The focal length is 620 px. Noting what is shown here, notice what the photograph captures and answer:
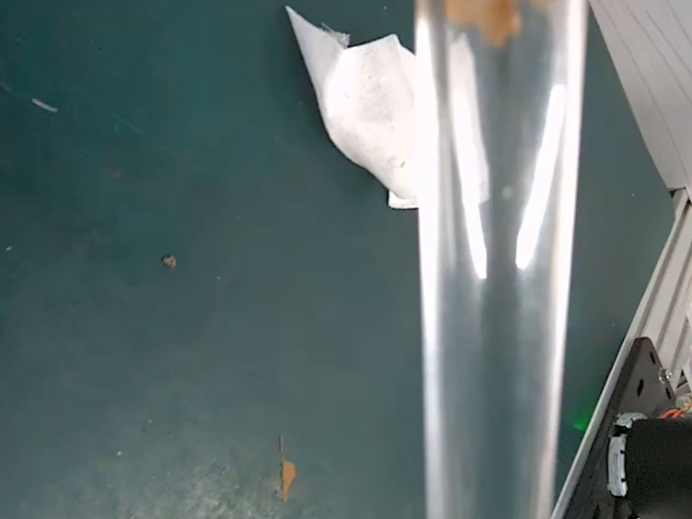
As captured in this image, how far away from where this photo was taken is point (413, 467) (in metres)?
0.282

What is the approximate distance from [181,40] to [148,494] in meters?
0.148

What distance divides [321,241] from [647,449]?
9.78 inches

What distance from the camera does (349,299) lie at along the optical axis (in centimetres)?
27.4

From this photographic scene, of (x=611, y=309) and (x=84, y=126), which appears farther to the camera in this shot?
(x=611, y=309)

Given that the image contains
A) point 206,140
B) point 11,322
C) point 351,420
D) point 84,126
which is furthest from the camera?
point 351,420

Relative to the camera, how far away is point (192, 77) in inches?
9.65

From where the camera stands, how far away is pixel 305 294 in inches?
10.27

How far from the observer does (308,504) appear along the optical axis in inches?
9.68

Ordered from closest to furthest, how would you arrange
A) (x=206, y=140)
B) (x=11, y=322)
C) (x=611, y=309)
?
(x=11, y=322), (x=206, y=140), (x=611, y=309)

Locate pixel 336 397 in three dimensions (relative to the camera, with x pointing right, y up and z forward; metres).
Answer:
(-0.002, -0.053, 0.261)

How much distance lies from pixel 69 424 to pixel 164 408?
2.7 cm

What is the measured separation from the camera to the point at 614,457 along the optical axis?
1.220 ft

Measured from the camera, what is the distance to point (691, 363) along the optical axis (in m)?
0.501

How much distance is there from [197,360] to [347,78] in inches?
5.04

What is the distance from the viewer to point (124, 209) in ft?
0.728

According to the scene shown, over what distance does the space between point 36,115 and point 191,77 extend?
0.179 ft

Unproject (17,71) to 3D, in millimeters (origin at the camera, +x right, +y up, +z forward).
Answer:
(-94, 53, 210)

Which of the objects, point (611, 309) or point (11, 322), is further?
point (611, 309)

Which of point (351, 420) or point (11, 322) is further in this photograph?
point (351, 420)

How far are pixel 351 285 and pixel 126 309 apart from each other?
9.3cm

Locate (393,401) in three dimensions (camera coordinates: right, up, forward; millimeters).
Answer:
(23, -60, 281)

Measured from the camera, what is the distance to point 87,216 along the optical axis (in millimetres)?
215
